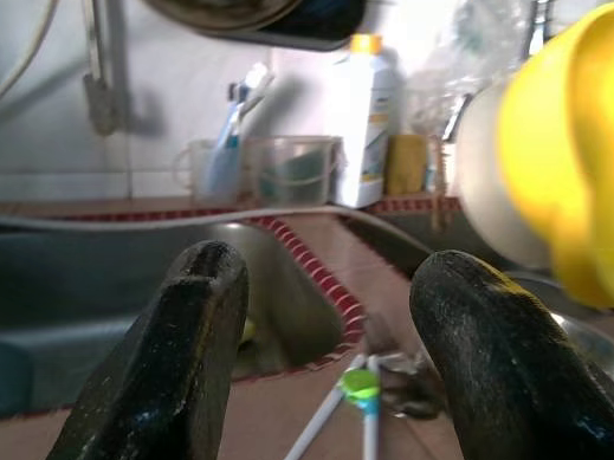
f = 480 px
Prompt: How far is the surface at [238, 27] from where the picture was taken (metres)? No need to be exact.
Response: 0.57 metres.

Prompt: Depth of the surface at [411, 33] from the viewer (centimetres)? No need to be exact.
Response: 71 centimetres.

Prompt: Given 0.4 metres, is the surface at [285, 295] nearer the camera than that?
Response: No.

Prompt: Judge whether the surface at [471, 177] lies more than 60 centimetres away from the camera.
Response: No.

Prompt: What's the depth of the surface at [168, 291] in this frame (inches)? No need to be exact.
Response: 3 inches.

